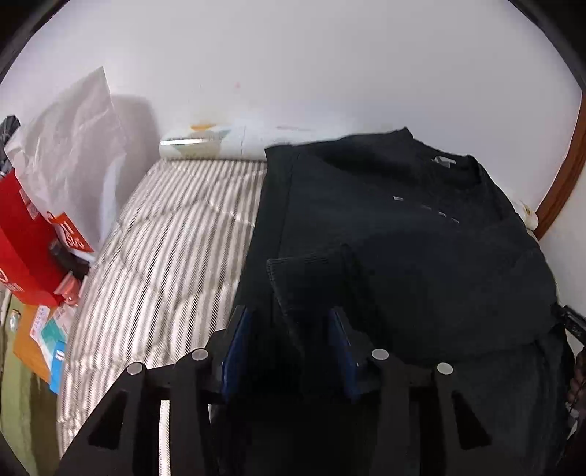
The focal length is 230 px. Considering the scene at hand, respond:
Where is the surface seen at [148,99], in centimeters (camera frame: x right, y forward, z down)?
(-20.3, 21.9, -22.3)

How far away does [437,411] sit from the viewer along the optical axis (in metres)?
0.05

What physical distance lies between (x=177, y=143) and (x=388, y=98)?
28.8 centimetres

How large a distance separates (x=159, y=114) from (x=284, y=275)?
30.6cm

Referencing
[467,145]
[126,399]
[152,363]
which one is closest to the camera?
[126,399]

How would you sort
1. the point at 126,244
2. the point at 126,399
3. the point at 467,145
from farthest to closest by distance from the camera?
the point at 467,145
the point at 126,244
the point at 126,399

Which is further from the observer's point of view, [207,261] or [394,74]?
[394,74]

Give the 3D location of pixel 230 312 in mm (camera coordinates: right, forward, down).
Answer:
(-40, 145, 39)

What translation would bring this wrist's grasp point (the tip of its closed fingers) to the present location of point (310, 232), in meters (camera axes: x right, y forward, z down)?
(0.015, 0.033, -0.050)

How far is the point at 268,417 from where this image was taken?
0.10 metres

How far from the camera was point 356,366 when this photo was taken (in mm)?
71

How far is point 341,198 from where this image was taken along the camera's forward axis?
7.89 inches

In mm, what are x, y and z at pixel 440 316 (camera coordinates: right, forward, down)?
(116, 141, 48)

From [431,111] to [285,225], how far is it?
0.973ft

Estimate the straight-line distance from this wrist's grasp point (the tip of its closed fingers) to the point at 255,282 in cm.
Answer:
3.0

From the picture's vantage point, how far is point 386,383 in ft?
0.20

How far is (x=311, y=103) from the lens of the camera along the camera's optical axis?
0.25m

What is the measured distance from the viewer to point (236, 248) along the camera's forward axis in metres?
0.18

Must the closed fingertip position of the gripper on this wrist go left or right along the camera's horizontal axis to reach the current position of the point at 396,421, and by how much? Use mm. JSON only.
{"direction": "right", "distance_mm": 30}

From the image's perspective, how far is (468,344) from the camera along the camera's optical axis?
128 mm

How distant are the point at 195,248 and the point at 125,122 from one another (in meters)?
0.23

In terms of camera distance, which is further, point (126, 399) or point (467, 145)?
point (467, 145)

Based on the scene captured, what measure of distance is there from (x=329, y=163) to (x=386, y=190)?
2.88 inches

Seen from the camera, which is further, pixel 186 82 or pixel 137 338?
pixel 186 82

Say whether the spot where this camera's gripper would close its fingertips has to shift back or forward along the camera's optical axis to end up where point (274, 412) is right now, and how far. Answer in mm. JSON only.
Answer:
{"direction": "back", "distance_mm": 27}

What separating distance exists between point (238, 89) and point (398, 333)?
318 mm

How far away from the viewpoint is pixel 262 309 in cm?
13.1
